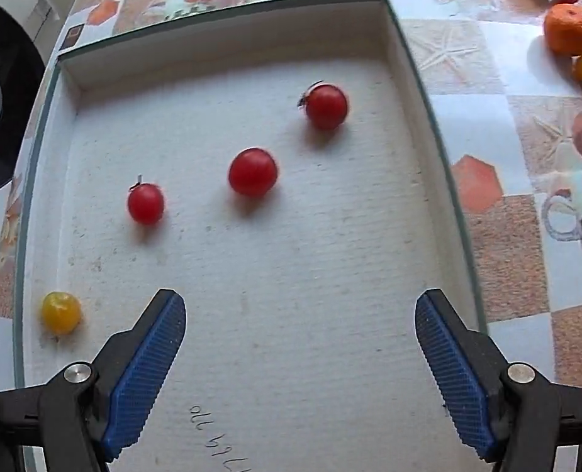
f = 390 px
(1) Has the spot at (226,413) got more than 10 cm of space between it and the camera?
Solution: Yes.
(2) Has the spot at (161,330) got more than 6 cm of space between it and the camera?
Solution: Yes.
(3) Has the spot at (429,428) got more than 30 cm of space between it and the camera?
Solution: No.
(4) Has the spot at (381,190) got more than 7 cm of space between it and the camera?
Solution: Yes.
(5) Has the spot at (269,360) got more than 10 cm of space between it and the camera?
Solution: Yes.
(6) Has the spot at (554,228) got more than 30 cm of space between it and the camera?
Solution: No.
